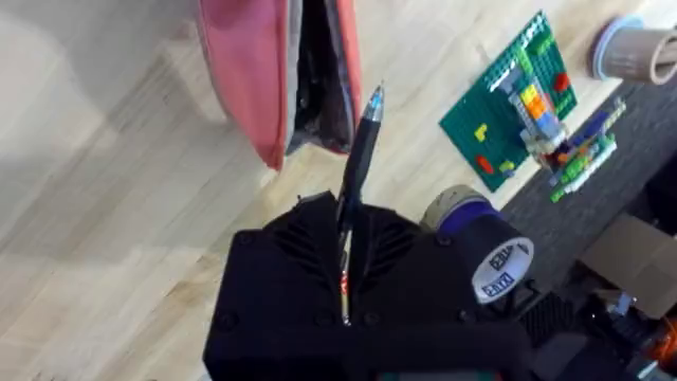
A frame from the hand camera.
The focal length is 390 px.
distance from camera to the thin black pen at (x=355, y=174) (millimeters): 188
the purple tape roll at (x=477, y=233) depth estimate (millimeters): 430
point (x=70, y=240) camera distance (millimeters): 310
